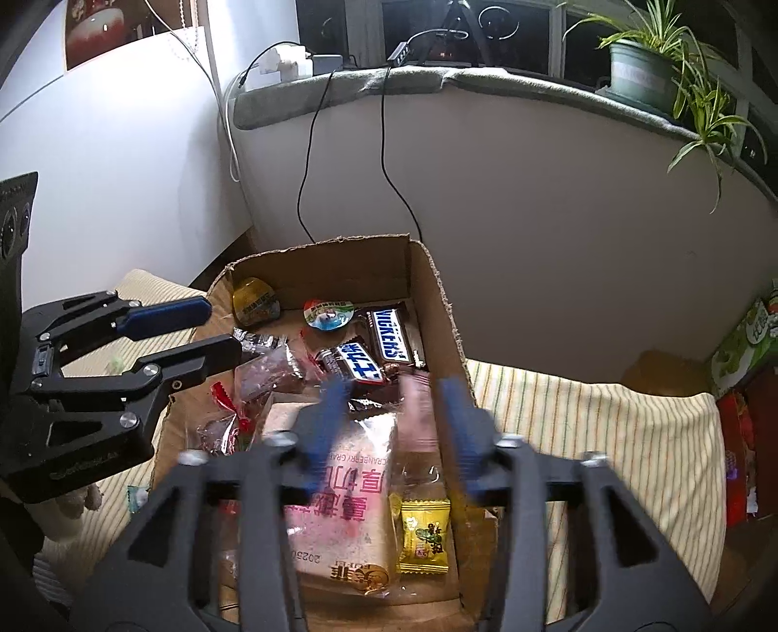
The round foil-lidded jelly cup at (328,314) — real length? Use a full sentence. Physically, the round foil-lidded jelly cup at (328,314) is about 4.1 centimeters in length.
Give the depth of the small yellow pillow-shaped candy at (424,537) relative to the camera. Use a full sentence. The distance from the camera to the small yellow pillow-shaped candy at (424,537) is 12.4 centimeters.
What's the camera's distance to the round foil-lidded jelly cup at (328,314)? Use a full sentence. Along the camera's viewing axis, the round foil-lidded jelly cup at (328,314) is 23.3 centimeters out.
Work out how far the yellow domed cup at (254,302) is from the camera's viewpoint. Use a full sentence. In camera coordinates, the yellow domed cup at (254,302) has a depth of 24.1 centimeters.
